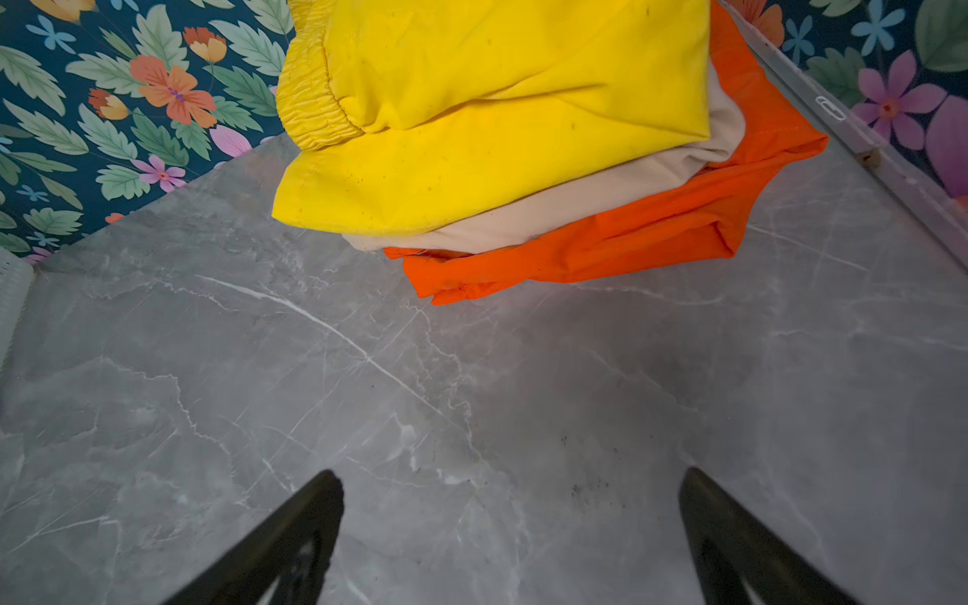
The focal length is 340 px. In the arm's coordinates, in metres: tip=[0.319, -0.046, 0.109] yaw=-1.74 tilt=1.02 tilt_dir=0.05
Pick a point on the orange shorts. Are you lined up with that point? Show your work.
Orange shorts: pixel (628, 241)
Where the gripper would land, going straight down: (566, 491)
Offset right in the image ≈ 0.052 m
Offset up in the image ≈ 0.119 m
Image right, in the arm's axes = (cos(yaw), sin(yaw)) = (cos(-1.74), sin(-1.74)) = (-0.168, -0.986)
Image up, in the arm's axes = (-sin(yaw), cos(yaw)) = (0.986, -0.168)
Move = offset right × image right + offset up × image up = 0.052 × (-0.168, -0.986) + 0.119 × (0.986, -0.168) = (0.109, -0.071) m
Goal = tip + move = (0.319, -0.046) + (0.109, -0.071) = (0.428, -0.117) m
Length of the move = √(0.109² + (-0.071)²) = 0.130 m
Lined up (within 0.02 m)? 0.130 ≥ 0.02, so no
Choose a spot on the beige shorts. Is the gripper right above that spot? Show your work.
Beige shorts: pixel (550, 209)
Where the gripper would land, going straight down: (566, 491)
Offset right in the image ≈ 0.011 m (as if seen from straight overhead; perspective puts the point's pixel left of the landing spot)
Offset up in the image ≈ 0.137 m
Image right, in the arm's axes = (cos(yaw), sin(yaw)) = (cos(-1.74), sin(-1.74)) = (-0.168, -0.986)
Image up, in the arm's axes = (-sin(yaw), cos(yaw)) = (0.986, -0.168)
Move = offset right × image right + offset up × image up = 0.011 × (-0.168, -0.986) + 0.137 × (0.986, -0.168) = (0.133, -0.034) m
Goal = tip + move = (0.319, -0.046) + (0.133, -0.034) = (0.452, -0.080) m
Length of the move = √(0.133² + (-0.034)²) = 0.137 m
Lined up (within 0.02 m)? 0.137 ≥ 0.02, so no
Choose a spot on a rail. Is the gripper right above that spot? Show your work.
Rail: pixel (863, 136)
Where the gripper would land, going straight down: (566, 491)
Offset right in the image ≈ 0.228 m
Offset up in the image ≈ 0.208 m
Image right, in the arm's axes = (cos(yaw), sin(yaw)) = (cos(-1.74), sin(-1.74)) = (-0.168, -0.986)
Image up, in the arm's axes = (-sin(yaw), cos(yaw)) = (0.986, -0.168)
Move = offset right × image right + offset up × image up = 0.228 × (-0.168, -0.986) + 0.208 × (0.986, -0.168) = (0.167, -0.260) m
Goal = tip + move = (0.319, -0.046) + (0.167, -0.260) = (0.486, -0.306) m
Length of the move = √(0.167² + (-0.260)²) = 0.309 m
Lined up (within 0.02 m)? 0.309 ≥ 0.02, so no
